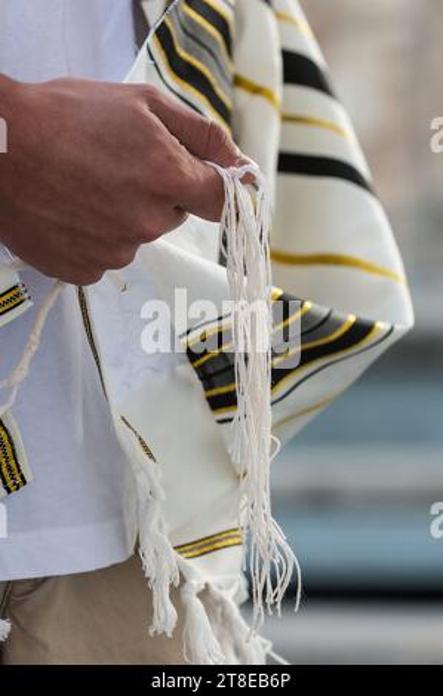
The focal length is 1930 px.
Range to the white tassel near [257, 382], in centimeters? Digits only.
153.1
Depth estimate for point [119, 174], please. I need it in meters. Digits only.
1.389
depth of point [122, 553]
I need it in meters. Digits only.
1.610
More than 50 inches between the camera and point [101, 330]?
Yes
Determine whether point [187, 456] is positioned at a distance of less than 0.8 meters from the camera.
No
